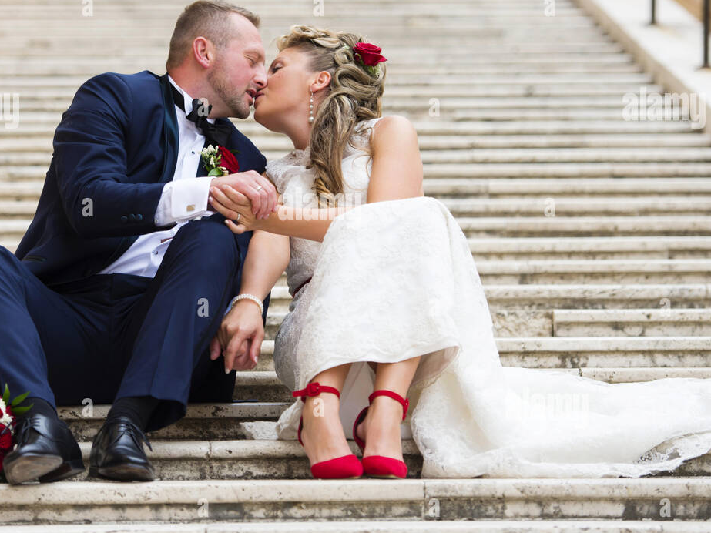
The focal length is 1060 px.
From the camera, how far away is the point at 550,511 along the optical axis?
257cm

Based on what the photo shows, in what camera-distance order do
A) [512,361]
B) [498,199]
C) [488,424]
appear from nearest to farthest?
[488,424] → [512,361] → [498,199]

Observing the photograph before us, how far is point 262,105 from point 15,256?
32.7 inches

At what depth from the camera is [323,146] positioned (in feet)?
9.87

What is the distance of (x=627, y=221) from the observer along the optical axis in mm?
4495

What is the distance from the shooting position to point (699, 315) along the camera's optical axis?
3.68 metres

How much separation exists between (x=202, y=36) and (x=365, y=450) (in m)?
1.31

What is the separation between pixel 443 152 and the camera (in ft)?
17.3

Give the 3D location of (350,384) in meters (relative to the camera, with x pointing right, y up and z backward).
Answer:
(-0.01, -0.31, -2.78)

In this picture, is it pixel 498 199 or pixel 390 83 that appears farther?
pixel 390 83

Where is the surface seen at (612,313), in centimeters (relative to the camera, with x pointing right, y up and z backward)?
(89, -16, -370)

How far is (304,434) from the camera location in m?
2.64

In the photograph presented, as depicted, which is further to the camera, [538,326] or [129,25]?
[129,25]

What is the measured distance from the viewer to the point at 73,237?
2.89m

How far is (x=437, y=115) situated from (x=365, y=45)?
2.65 meters

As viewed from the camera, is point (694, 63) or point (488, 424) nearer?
point (488, 424)

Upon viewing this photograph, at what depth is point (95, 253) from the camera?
2.89 meters

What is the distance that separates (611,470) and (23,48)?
5357 millimetres

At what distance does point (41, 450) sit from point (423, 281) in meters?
0.99

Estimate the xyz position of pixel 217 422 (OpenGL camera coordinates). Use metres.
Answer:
(-0.39, -0.44, -2.98)

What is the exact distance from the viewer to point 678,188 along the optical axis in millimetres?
4842

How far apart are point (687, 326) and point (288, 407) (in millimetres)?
1484

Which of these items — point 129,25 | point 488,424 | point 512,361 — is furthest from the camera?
point 129,25
